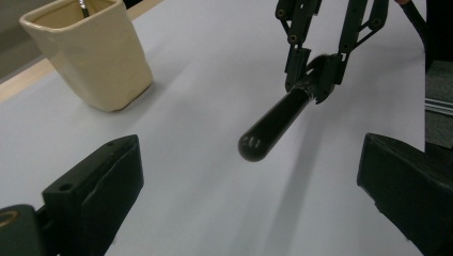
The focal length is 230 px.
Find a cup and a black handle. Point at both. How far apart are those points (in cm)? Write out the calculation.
Cup: pixel (90, 46), depth ≈ 22.2 cm
Black handle: pixel (259, 141), depth ≈ 11.8 cm
Difference across the image ≈ 17.1 cm
Depth difference = 22.2 − 11.8 = 10.4 cm
Distance = √(difference across the image² + depth difference²) = √(17.1² + 10.4²) = 20.0 cm
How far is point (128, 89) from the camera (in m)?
0.28
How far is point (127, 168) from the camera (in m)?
0.08
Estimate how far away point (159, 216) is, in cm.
19.8
